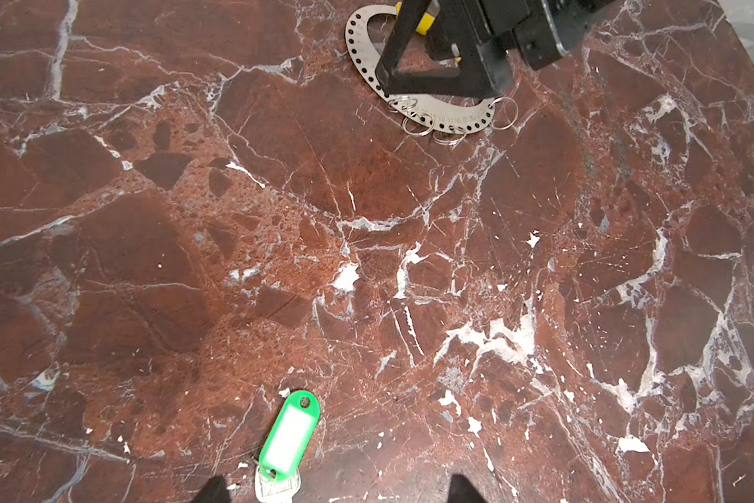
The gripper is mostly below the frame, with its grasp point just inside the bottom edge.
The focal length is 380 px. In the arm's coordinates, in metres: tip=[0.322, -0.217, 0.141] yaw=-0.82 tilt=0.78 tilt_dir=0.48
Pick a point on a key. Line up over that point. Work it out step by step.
Key: at (274, 492)
Spot straight below the gripper: (276, 442)
Gap right in the picture: about 0.000 m
Gap up in the picture: about -0.025 m
Picture right, in the arm's axes = (cos(yaw), sin(yaw)) = (cos(-0.82), sin(-0.82)) = (0.682, -0.731)
Picture up, in the arm's axes = (-sin(yaw), cos(yaw)) = (0.731, 0.682)
Move = gap right * picture right + gap up * picture up = 0.000 * (0.682, -0.731) + (-0.025) * (0.731, 0.682) = (-0.018, -0.017) m
Target = tip + move = (0.322, -0.217) + (-0.018, -0.017) = (0.304, -0.234) m
Length of the move = sqrt((-0.018)^2 + (-0.017)^2) = 0.025 m
Already lined up (within 0.02 m)? 0.025 >= 0.02, so no
